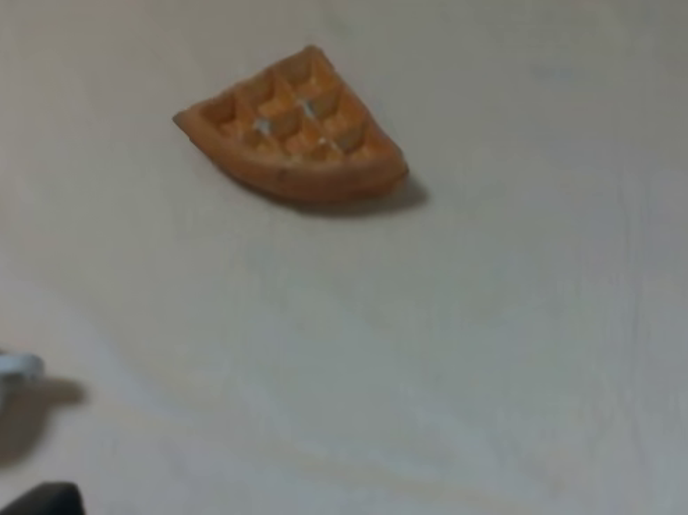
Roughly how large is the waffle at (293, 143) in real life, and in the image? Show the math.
True size ≈ 7.3 cm
Opposite edges: (244, 81), (339, 201)
Apparent size = √((339 - 244)² + (201 - 81)²) = 153 px
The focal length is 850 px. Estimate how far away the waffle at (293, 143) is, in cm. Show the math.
Depth = focal length · true size / apparent size = 850 · 7.3 / 153 = 40.6 cm
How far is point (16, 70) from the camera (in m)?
0.44
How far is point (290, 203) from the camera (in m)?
0.43
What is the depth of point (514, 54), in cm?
47.8
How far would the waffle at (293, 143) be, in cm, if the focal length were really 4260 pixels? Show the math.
Depth = focal length · true size / apparent size = 4260 · 7.3 / 153 = 203.3 cm
